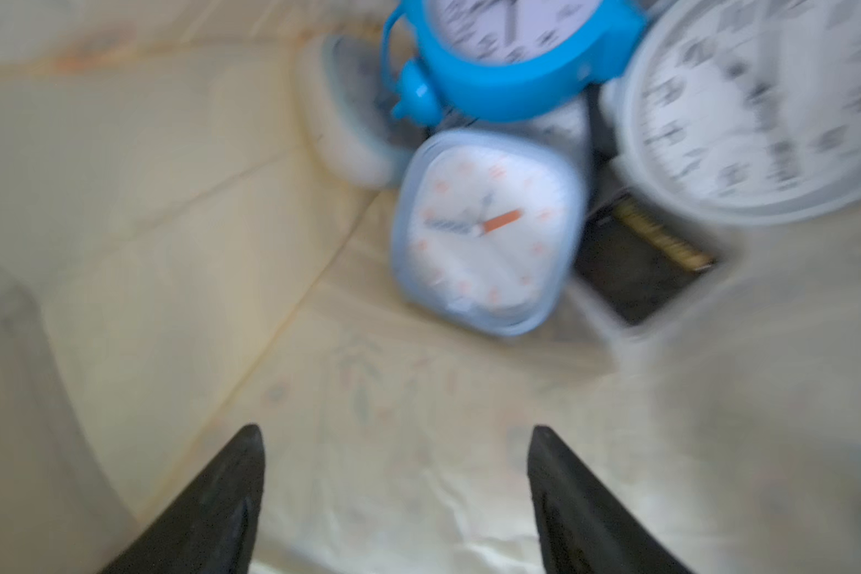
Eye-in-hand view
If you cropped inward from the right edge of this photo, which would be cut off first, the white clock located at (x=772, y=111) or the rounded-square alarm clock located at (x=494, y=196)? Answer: the white clock
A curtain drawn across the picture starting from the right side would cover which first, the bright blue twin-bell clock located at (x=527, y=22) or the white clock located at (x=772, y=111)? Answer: the white clock
